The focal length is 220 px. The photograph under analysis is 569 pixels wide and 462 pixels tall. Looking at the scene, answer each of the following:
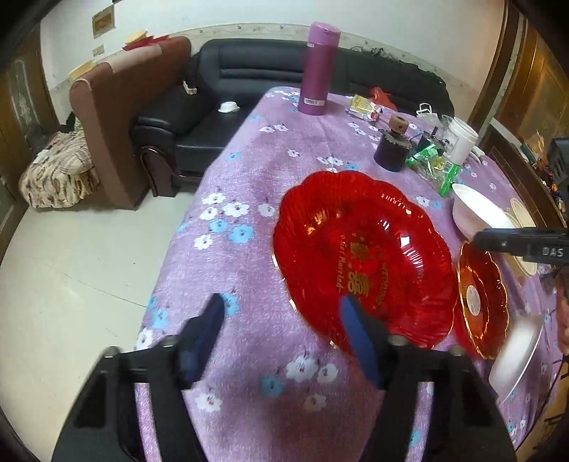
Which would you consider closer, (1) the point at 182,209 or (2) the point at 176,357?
(2) the point at 176,357

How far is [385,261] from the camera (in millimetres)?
225

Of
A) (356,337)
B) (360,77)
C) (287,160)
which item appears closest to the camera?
(356,337)

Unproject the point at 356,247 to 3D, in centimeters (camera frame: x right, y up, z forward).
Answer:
(7.9, -0.8, 23.0)

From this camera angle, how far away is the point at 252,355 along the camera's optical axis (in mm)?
162

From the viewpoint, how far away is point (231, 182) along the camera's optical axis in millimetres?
259

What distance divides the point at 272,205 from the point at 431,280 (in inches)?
7.66

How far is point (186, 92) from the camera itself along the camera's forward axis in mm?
1037

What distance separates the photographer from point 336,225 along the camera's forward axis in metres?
0.229

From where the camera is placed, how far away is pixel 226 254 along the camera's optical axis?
206mm

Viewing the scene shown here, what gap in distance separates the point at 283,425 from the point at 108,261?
1306 mm

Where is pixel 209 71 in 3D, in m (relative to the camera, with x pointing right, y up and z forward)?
(-0.472, 1.080, 1.035)

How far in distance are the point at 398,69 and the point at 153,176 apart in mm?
1739

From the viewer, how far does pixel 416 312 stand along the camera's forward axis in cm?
18.2

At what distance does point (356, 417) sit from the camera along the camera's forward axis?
13.5cm

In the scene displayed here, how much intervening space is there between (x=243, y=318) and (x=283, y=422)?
9.9 centimetres

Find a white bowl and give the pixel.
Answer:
(477, 213)

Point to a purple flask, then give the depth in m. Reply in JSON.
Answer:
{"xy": [318, 71], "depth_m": 0.347}

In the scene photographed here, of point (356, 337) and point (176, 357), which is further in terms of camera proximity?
point (356, 337)

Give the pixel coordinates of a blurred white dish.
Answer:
(519, 351)

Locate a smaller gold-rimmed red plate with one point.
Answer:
[481, 298]

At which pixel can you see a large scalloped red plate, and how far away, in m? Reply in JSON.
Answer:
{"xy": [359, 259], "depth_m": 0.223}
